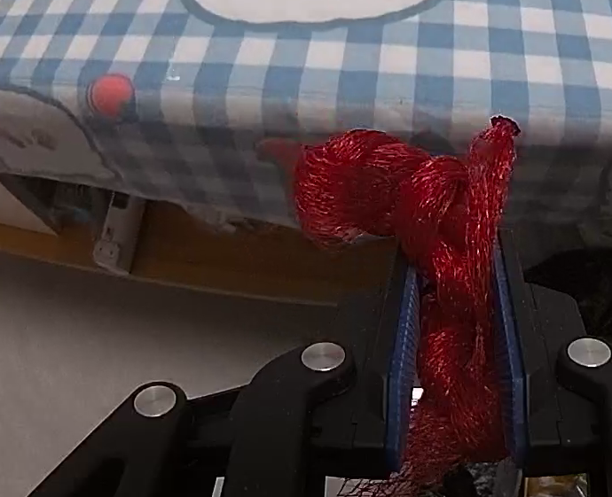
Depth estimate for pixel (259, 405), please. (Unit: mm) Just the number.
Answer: 74
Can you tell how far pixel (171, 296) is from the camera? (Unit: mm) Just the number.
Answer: 683
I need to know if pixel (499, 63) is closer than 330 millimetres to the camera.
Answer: yes
